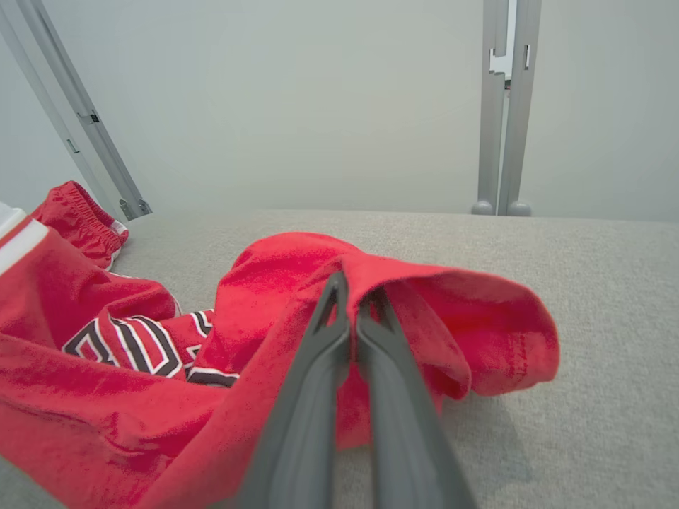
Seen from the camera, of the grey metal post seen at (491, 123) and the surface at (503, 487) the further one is the grey metal post seen at (491, 123).
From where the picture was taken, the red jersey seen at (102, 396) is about 18.0 cm away.
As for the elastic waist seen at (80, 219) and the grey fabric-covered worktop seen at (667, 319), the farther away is the elastic waist.
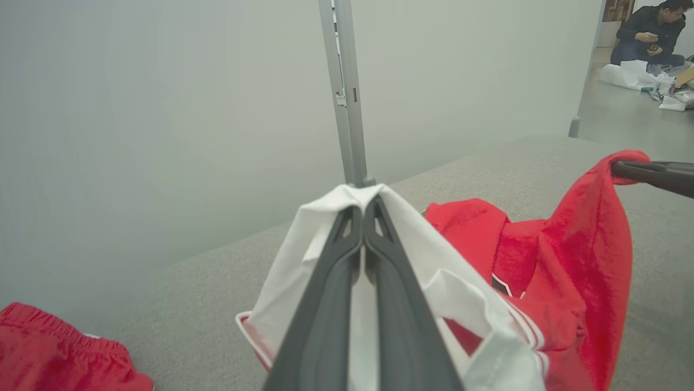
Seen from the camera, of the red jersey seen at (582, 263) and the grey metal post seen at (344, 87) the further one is the grey metal post.
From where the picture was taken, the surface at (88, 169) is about 51.6 cm away.
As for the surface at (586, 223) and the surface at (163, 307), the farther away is the surface at (163, 307).
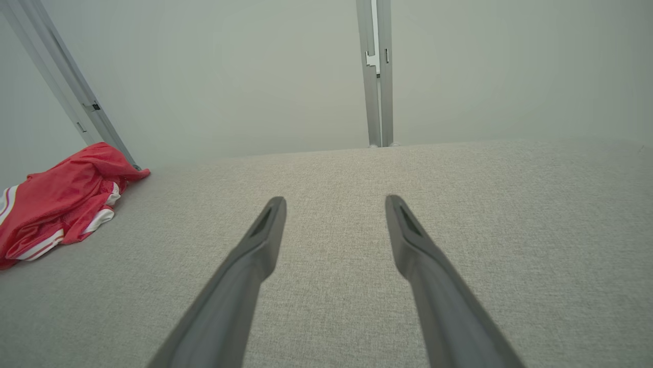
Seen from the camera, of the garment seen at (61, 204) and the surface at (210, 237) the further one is the garment seen at (61, 204).
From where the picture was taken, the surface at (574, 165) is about 33.2 cm away.
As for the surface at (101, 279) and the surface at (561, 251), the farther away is the surface at (101, 279).
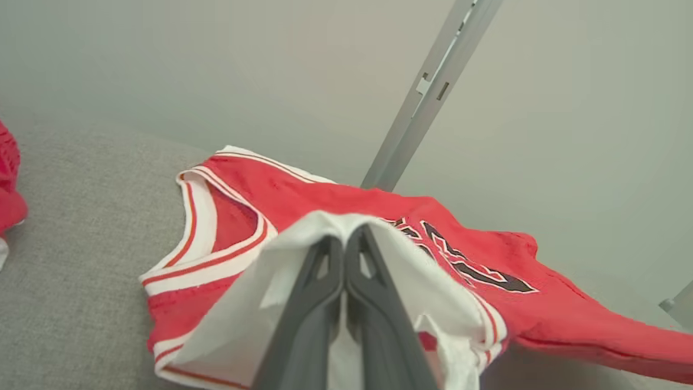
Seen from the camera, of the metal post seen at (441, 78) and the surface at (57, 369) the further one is the metal post seen at (441, 78).
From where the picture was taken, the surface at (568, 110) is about 77.5 cm away.
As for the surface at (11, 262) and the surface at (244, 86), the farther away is the surface at (244, 86).
